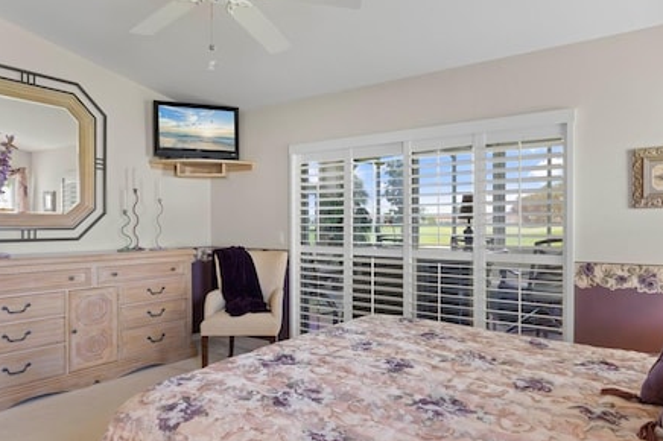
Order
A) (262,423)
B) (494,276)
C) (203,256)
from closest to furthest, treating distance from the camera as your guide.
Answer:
(262,423)
(494,276)
(203,256)

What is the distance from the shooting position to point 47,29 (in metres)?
3.57

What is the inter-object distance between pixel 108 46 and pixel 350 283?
279cm

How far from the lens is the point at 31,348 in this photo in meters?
3.18

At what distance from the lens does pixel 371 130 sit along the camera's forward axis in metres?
3.74

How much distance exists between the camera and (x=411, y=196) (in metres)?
3.52

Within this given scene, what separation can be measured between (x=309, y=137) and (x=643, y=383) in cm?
330

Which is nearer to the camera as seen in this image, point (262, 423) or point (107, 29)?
point (262, 423)

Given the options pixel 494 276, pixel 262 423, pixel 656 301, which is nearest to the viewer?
pixel 262 423

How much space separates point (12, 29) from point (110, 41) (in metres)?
0.70

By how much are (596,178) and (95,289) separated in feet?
12.2

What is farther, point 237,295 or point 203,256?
point 203,256

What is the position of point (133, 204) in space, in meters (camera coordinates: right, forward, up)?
(-1.87, 4.28, 0.14)

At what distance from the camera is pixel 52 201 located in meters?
3.76

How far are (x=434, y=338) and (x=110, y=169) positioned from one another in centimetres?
336

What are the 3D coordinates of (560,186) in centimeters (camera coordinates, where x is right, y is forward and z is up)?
(154, 282, 23)

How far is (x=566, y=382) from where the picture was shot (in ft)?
4.96

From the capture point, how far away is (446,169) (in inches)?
131

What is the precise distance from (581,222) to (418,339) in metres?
1.46

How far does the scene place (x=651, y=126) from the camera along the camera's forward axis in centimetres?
249

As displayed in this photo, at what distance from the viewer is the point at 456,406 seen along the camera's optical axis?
1.34 metres

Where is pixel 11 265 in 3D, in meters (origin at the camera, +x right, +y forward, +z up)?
(-2.12, 3.04, -0.31)

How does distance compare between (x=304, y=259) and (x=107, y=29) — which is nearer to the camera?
(x=107, y=29)
